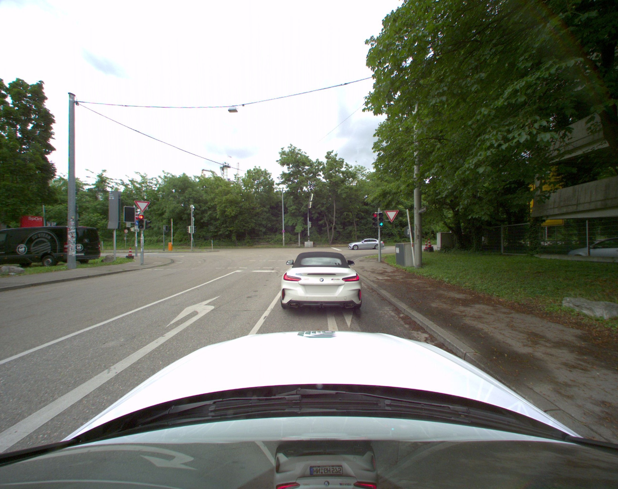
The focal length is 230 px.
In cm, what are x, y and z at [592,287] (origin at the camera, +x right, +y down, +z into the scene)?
(652, 101, 540)

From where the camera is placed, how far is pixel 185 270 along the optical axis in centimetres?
1274

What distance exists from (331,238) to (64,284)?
1342 inches

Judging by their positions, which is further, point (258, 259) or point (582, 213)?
point (258, 259)

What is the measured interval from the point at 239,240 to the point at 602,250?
41.9 m

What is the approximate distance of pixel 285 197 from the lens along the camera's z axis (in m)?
41.0

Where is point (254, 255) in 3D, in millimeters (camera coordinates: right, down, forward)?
(-6121, 1208, 23843)

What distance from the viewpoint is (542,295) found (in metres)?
5.21

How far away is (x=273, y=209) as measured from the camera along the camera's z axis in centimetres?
4780

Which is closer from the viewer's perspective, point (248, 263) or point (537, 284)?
point (537, 284)

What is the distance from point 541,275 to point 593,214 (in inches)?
245

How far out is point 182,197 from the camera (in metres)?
38.1

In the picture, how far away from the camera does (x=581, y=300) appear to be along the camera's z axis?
411cm

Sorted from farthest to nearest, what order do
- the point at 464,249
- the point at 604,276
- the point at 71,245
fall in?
1. the point at 464,249
2. the point at 71,245
3. the point at 604,276

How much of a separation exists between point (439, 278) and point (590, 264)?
5872 mm

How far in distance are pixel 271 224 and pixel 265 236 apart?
203 inches

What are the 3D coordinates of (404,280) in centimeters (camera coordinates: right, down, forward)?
(336, 135, 853)

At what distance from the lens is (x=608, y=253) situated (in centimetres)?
1001

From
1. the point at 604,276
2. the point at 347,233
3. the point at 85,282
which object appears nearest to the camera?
the point at 604,276

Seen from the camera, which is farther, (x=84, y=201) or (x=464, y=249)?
(x=84, y=201)

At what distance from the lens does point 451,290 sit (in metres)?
6.39

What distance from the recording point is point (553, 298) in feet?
16.3

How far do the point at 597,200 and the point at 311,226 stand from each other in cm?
3628
